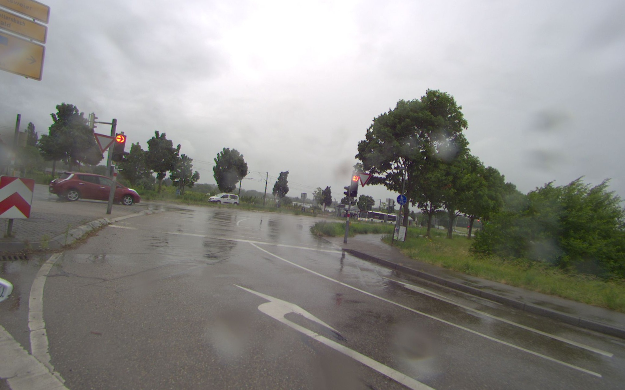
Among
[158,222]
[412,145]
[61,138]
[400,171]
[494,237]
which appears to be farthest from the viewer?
[61,138]

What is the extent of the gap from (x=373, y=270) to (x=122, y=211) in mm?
12427

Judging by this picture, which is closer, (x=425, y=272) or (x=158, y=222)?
(x=425, y=272)

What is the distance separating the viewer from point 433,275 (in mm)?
9744

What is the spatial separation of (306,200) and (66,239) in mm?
60043

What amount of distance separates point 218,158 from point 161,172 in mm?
10266

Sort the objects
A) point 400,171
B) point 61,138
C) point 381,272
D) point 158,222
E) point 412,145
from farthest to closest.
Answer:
point 61,138 > point 400,171 > point 412,145 > point 158,222 > point 381,272

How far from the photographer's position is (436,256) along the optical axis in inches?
539

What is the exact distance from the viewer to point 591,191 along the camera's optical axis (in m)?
17.6

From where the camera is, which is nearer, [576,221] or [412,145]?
[576,221]

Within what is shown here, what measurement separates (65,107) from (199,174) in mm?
27015

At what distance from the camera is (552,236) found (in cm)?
1607

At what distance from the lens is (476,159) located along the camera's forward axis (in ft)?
116

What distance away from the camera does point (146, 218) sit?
1500 cm

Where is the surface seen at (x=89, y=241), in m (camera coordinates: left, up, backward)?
(5.47, -0.89, -7.82)

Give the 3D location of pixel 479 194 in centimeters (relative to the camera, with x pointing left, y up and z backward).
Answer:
(-1714, 92, -3327)

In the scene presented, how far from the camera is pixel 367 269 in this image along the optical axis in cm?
980

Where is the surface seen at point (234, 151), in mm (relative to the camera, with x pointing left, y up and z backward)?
(13195, 8279, -53316)

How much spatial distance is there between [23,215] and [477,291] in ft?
33.6

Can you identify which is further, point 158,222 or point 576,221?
point 576,221

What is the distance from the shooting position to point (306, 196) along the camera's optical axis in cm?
6652

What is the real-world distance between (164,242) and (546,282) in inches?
453

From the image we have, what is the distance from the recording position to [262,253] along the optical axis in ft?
32.0
